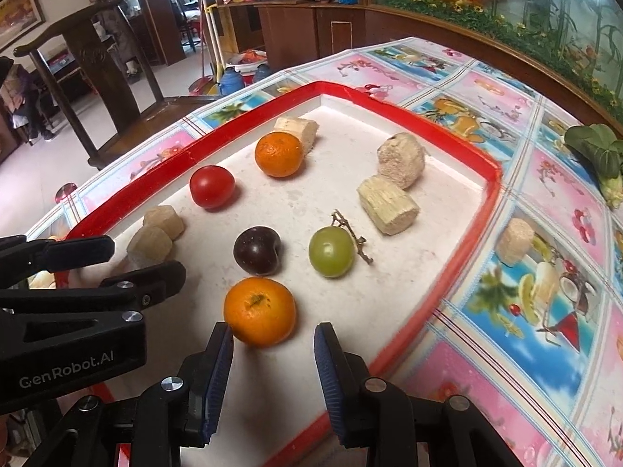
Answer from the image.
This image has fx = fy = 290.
Input: If an editor dragged the two together until they overlapped, respecting occlusion by depth, which of the cherry tomato at (211,185) or the orange at (258,307) would get covered?
Output: the cherry tomato
Input: If the camera were level and pointing due south, would the cherry tomato at (211,185) be toward the east or west?
Output: east
